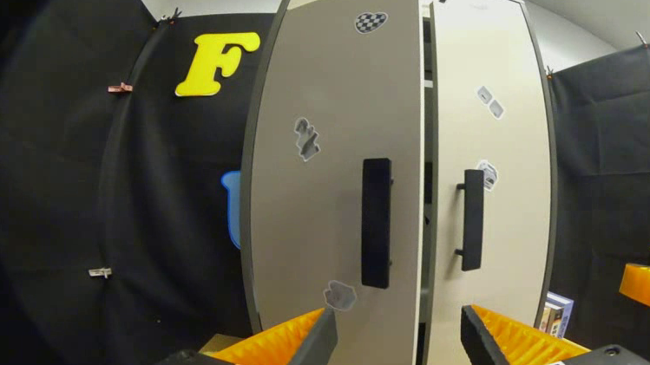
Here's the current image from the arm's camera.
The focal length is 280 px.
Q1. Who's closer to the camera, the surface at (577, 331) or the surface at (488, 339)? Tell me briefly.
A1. The surface at (488, 339) is closest.

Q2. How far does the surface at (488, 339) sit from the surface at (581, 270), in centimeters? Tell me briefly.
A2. I'd say 118 cm.

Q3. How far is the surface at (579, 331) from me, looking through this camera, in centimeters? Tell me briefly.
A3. Close to 62 cm.

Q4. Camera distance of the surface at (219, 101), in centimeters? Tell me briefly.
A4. 100 cm, roughly.

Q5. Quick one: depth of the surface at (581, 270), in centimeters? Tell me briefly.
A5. That's 71 cm.

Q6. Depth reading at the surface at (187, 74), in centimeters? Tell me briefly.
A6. Close to 98 cm.

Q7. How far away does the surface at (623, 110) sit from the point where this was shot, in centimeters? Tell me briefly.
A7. That's 57 cm.

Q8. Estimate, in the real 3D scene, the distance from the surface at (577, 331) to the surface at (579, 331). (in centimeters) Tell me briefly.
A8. About 1 cm.

